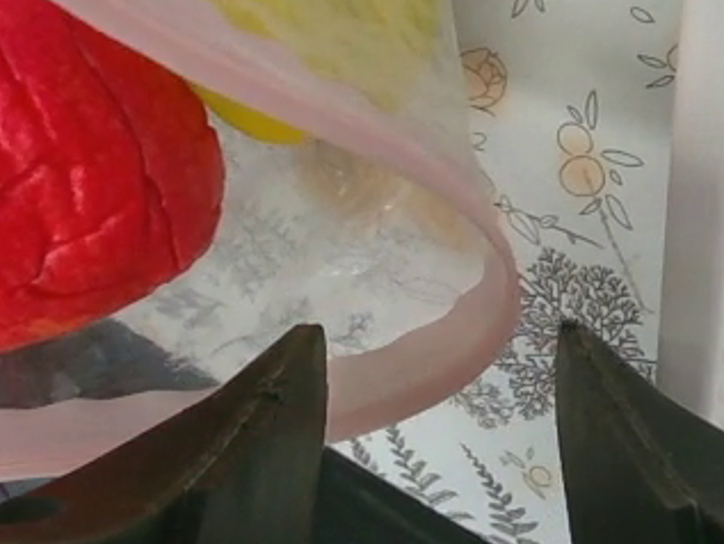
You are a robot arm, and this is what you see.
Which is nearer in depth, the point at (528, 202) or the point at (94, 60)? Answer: point at (94, 60)
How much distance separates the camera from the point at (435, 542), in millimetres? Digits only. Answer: 322
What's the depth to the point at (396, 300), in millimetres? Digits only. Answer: 287
